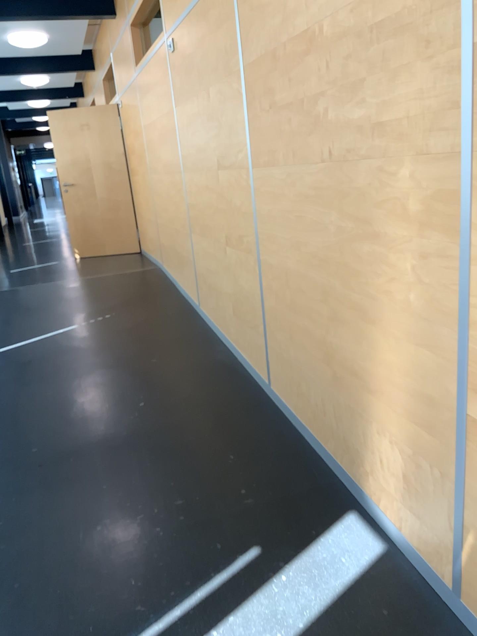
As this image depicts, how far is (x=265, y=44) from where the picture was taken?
242 cm

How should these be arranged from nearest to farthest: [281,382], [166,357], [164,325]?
[281,382], [166,357], [164,325]

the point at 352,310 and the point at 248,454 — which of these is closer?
the point at 352,310

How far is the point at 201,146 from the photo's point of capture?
3691mm

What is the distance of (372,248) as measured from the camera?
6.16ft

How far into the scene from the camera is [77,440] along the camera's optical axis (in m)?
2.92

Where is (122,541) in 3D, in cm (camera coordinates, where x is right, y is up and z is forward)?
(-47, -94, 218)

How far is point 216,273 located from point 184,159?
39.7 inches

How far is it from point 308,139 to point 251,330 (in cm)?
145

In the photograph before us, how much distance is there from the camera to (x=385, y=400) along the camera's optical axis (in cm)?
197

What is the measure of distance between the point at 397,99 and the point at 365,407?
3.76 ft

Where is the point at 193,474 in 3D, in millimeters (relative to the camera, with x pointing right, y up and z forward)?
(-210, -788, 2568)

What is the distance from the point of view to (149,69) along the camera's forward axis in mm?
4965

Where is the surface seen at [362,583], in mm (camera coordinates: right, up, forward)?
(450, -980, 1915)

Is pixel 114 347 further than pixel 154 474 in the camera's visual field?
Yes

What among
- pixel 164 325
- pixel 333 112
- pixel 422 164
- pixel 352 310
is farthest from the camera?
pixel 164 325

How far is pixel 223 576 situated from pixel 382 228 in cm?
139

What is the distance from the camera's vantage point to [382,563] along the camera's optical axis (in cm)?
199

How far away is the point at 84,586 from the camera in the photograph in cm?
198

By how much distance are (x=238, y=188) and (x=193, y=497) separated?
1.76 metres

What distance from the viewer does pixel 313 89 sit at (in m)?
2.06

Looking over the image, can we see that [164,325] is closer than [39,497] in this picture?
No

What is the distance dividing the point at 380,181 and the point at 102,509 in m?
1.80
